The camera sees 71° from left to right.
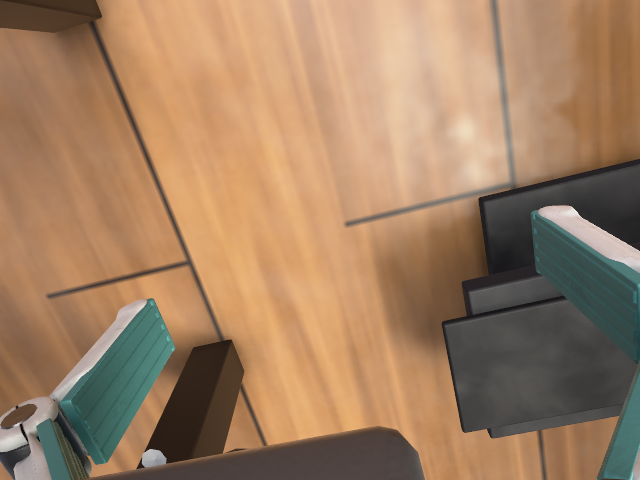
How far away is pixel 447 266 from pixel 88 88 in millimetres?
322

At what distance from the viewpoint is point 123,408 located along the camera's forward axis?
143 millimetres

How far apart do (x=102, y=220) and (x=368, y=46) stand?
25.8 centimetres

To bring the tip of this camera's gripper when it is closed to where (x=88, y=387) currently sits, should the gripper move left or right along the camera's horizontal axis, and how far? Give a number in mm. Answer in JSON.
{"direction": "left", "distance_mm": 75}

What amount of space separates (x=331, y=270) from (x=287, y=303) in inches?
2.05

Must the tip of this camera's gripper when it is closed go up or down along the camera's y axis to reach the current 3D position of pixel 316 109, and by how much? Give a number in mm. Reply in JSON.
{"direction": "up", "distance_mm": 116}

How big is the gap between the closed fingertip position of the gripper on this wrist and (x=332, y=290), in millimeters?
229

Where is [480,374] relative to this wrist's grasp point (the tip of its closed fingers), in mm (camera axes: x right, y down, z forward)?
(102, 75, 132)

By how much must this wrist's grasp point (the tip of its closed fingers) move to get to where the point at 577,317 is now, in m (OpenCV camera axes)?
(0.158, 0.033, 0.114)

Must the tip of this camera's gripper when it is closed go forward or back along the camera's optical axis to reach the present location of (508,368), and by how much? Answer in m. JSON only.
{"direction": "forward", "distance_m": 0.130}

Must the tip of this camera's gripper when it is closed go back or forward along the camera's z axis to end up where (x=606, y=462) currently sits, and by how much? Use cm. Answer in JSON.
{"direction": "back", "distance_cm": 10.4}

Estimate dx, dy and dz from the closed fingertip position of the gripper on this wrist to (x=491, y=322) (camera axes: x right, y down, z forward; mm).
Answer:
(103, 37, 117)

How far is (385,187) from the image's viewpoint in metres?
0.363

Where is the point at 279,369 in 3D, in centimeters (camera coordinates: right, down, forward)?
(-3.9, 12.6, 43.3)

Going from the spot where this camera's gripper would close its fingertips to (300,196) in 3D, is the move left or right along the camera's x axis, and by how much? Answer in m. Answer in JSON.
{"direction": "left", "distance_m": 0.024}

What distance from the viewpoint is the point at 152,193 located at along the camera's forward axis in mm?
368

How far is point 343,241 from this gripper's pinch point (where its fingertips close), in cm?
21.0

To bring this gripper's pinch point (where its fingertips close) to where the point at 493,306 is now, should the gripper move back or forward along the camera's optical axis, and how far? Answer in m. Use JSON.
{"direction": "forward", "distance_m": 0.119}

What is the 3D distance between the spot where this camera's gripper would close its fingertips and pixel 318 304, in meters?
0.237

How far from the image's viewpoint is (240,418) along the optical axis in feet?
1.498
